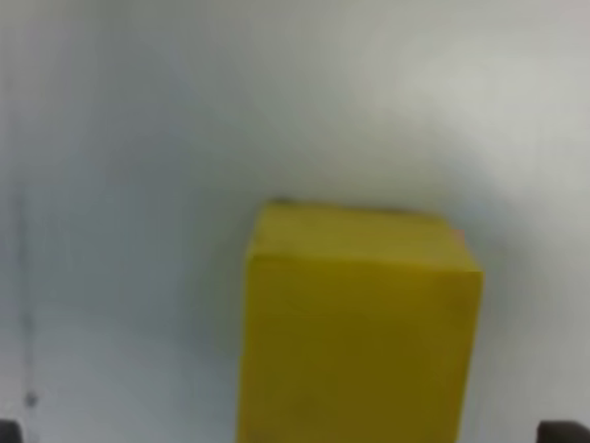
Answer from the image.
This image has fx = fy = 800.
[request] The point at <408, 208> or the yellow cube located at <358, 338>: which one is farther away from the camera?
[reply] The point at <408, 208> is deeper.
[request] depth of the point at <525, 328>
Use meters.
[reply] Somewhere near 0.190 m.
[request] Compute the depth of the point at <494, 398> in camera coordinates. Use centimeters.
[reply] It's roughly 19.7 cm from the lens.
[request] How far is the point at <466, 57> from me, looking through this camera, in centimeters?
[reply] I'd estimate 17.1 cm.
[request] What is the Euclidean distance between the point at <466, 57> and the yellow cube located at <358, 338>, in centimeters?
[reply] Just about 6.4 cm.
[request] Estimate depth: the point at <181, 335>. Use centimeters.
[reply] It's about 19.7 cm away.
